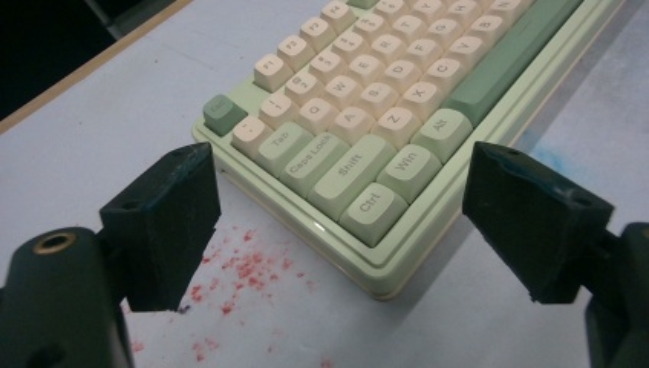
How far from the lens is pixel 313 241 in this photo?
144 mm

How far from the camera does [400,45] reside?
0.177 m

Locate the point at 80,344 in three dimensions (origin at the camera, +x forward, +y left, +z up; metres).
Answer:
(0.047, 0.035, -0.023)

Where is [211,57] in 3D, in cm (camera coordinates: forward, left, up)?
(29.5, 10.1, 11.3)

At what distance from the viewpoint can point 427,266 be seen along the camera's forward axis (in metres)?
0.136

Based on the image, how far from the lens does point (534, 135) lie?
0.515 feet

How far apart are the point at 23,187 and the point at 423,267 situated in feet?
0.987

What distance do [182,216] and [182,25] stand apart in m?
0.346

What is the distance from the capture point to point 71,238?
0.069 m

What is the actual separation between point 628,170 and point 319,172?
12.7 centimetres

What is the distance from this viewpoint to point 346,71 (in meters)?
0.179

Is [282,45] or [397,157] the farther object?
[282,45]

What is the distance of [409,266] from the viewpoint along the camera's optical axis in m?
0.127

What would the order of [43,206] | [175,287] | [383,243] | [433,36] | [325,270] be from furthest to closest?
[43,206]
[433,36]
[325,270]
[383,243]
[175,287]

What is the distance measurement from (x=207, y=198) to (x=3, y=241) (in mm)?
225

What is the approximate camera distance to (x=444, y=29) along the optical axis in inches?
6.83

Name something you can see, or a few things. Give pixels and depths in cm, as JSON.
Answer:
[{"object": "keyboard", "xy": [360, 100], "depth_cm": 16.1}]

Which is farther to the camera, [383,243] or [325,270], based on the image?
[325,270]
